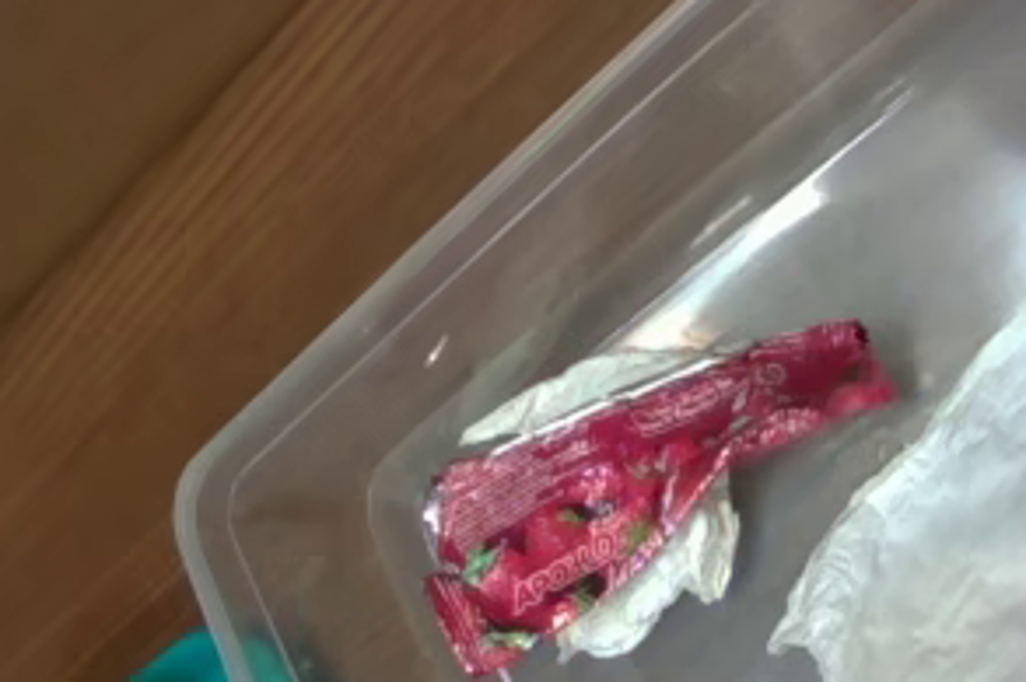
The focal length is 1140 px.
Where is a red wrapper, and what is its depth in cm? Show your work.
Pixel: (558, 508)
Opposite edges: (429, 597), (843, 322)
Size in pixels = √((843 - 429)² + (597 - 322)²) = 497 px
True size ≈ 13.4 cm
Distance = focal length × true size / size in pixels = 1140 × 13.4 / 497 = 30.7 cm
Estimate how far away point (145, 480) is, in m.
0.47
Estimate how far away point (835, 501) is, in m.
0.32
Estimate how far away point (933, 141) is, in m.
0.31
